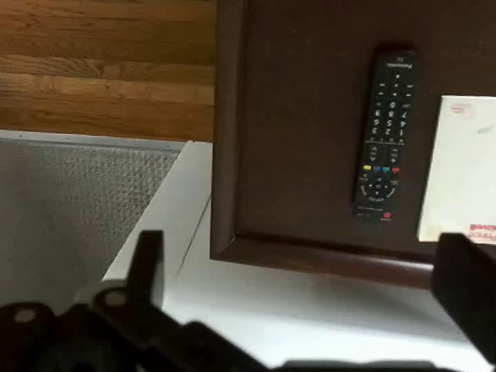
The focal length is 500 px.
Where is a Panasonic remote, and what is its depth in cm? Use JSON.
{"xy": [383, 135], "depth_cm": 57.4}
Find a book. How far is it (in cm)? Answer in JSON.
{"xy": [493, 166], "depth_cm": 58.0}
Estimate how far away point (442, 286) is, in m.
0.156
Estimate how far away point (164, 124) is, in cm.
143.6
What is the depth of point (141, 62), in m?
1.373
